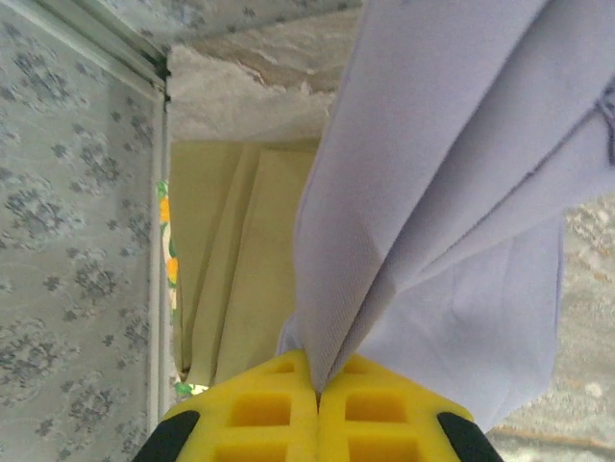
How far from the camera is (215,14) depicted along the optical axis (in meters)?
0.362

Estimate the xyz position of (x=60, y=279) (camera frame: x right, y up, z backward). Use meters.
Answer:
(-0.216, -0.041, -0.320)

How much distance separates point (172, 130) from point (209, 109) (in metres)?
0.046

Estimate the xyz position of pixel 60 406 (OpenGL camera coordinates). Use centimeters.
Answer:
(-21.0, -14.5, -31.0)

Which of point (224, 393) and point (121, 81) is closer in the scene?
point (224, 393)

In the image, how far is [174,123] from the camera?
38.9 centimetres

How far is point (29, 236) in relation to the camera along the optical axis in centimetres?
29.7

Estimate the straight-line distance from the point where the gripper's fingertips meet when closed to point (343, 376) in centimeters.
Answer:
1.8

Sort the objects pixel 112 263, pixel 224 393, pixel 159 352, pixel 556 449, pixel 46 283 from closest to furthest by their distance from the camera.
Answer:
1. pixel 224 393
2. pixel 556 449
3. pixel 46 283
4. pixel 112 263
5. pixel 159 352

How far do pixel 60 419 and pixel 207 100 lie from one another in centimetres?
31.4

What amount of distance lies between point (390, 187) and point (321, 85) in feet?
1.018

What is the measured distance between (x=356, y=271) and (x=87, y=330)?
358mm

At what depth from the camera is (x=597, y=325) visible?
27.5cm

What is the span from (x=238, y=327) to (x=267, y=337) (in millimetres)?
23

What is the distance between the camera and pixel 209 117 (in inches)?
14.88

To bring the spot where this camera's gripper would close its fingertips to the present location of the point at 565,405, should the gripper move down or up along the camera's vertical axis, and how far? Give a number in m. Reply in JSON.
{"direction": "down", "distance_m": 0.093}

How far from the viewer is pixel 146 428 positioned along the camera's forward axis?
1.333ft

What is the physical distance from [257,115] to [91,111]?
162mm

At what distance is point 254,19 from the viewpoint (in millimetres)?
368

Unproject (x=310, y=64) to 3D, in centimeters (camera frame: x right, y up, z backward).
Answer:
(-0.1, 15.8, -35.6)

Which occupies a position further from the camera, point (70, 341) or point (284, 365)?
point (70, 341)

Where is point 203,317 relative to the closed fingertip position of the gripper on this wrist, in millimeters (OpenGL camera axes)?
(-85, -31, -197)

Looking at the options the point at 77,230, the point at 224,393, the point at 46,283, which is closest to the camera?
the point at 224,393

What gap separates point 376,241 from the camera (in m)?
0.069

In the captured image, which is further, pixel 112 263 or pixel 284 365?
pixel 112 263

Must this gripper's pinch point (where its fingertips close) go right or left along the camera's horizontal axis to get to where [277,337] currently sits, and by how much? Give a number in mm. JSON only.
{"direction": "left", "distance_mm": 28}

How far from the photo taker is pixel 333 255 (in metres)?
0.073
